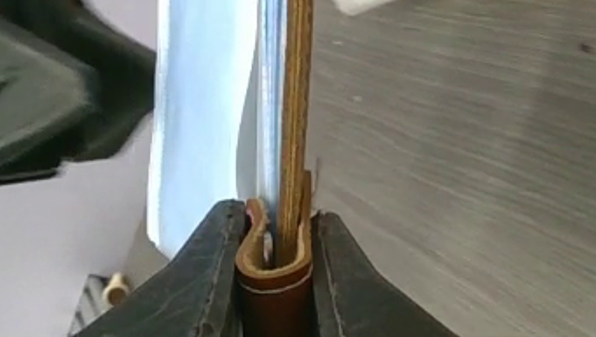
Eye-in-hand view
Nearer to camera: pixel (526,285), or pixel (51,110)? Pixel (51,110) is nearer the lens.
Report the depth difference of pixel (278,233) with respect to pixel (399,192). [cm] Something like -28.4 cm.
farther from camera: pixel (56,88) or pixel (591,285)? I think pixel (591,285).
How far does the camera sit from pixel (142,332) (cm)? Close to 8.5 cm.
